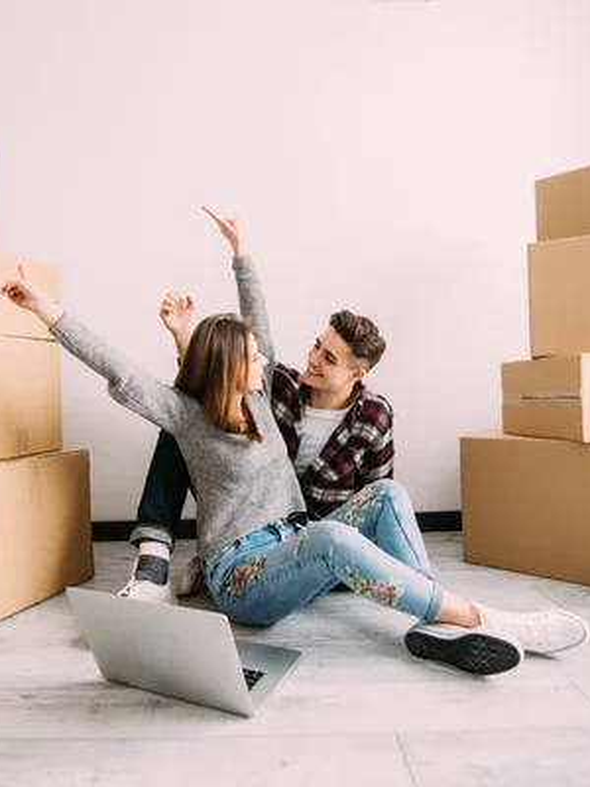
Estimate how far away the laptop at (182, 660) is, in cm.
86.9
